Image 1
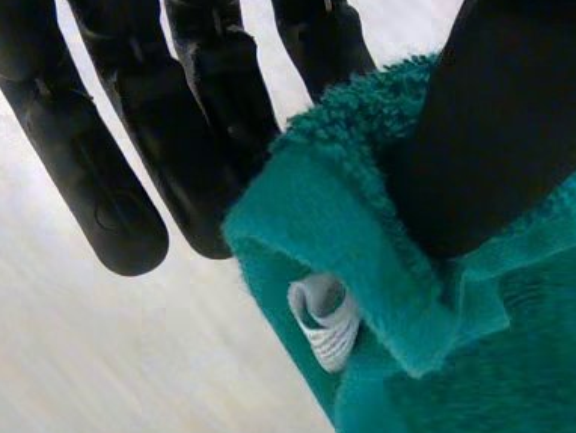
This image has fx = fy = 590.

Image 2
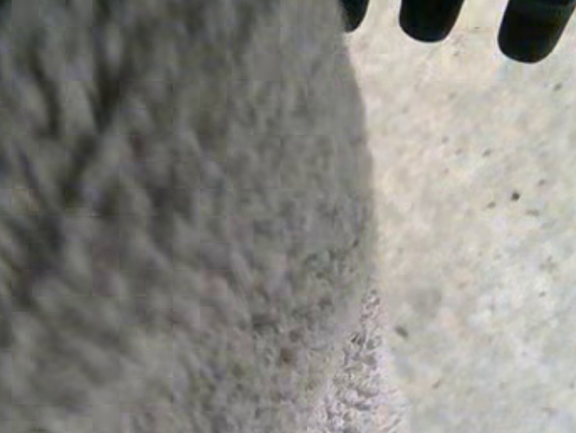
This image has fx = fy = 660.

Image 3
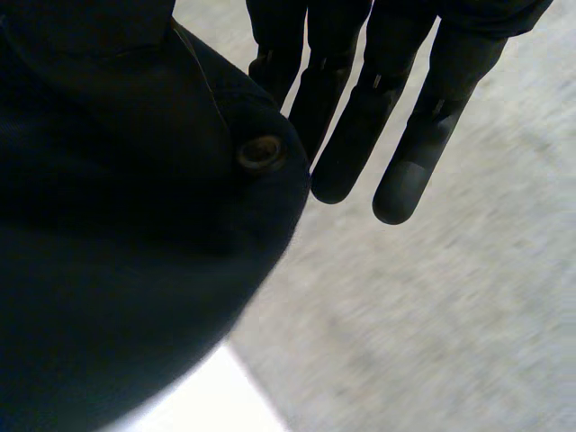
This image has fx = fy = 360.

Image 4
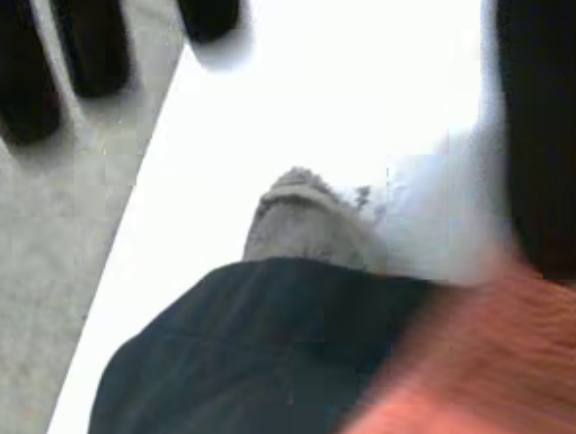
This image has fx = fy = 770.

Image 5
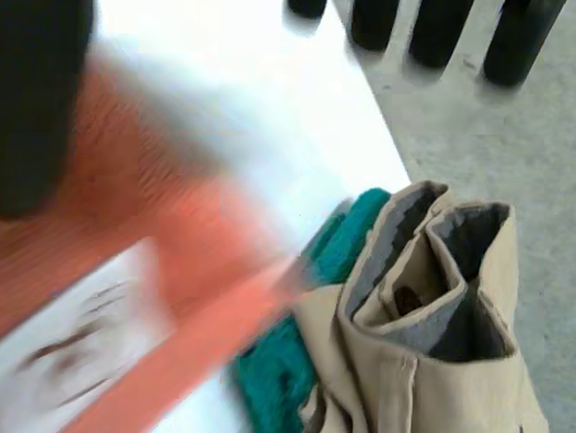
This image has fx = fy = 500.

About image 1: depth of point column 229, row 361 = 0.491 m
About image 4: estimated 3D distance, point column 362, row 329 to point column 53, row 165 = 0.371 m
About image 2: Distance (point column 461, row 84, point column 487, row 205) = 0.100 m
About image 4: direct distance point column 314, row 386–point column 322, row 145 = 0.131 m
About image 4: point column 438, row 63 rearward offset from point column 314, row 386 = 0.064 m
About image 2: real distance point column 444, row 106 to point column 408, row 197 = 0.078 m
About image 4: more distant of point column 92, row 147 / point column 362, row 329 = point column 92, row 147
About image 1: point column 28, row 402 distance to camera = 0.468 m
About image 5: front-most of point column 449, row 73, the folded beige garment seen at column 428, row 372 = the folded beige garment seen at column 428, row 372
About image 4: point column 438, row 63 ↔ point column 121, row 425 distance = 0.155 m
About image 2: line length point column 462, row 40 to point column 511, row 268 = 0.188 m
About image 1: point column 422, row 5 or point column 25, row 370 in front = point column 25, row 370
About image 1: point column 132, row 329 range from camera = 0.499 m
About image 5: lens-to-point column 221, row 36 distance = 0.299 m
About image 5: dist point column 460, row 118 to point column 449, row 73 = 0.052 m
